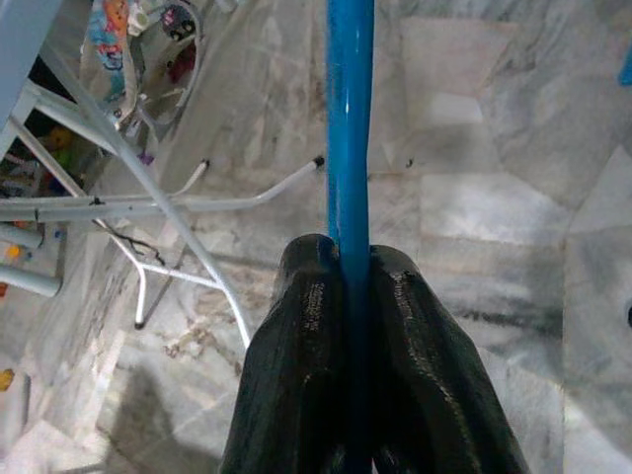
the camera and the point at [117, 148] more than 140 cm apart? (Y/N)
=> N.
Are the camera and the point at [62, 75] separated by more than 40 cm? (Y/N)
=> Y.
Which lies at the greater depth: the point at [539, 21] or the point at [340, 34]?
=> point at [539, 21]
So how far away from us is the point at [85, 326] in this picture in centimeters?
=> 145.7
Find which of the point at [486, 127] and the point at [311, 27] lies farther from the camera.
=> point at [311, 27]
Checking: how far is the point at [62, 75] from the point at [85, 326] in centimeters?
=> 114.4
